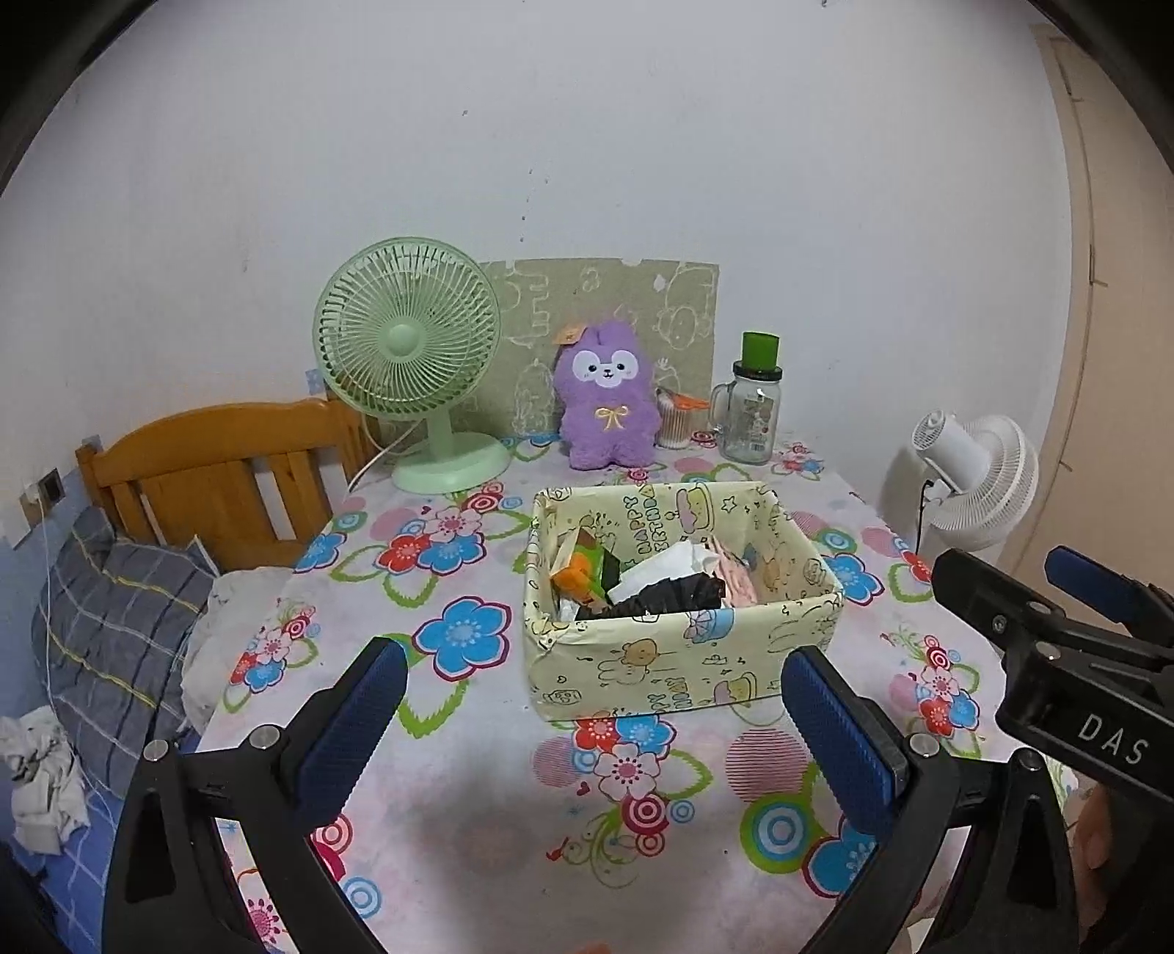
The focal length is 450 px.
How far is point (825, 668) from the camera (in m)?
0.092
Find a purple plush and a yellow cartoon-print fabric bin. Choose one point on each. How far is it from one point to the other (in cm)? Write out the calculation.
Purple plush: pixel (601, 376), depth ~ 59.5 cm
Yellow cartoon-print fabric bin: pixel (711, 657), depth ~ 25.3 cm
Gap across the image ~ 27.8 cm
Depth gap = 59.5 - 25.3 = 34.2 cm
Straight-line distance = sqrt(gap across the image**2 + depth gap**2) = sqrt(27.8**2 + 34.2**2) = 44.1 cm
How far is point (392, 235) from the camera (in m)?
0.542
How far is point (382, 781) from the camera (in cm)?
23.6
